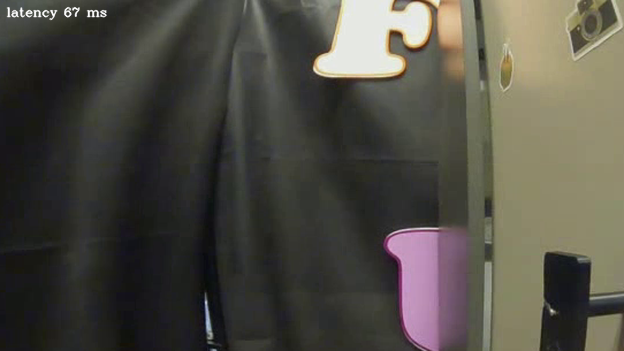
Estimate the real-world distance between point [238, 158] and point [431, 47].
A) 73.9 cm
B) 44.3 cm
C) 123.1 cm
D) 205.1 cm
B
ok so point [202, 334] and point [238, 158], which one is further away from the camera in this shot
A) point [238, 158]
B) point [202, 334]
A
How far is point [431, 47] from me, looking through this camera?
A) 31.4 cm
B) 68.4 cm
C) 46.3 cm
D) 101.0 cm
B
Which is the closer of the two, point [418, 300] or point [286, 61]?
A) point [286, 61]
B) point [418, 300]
B
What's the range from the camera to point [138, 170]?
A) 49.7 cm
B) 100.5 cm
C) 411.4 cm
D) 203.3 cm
A
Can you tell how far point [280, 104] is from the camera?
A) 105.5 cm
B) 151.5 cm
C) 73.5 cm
C
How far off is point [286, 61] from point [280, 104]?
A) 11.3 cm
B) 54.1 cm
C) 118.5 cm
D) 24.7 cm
A
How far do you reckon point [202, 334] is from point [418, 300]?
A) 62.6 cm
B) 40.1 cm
B
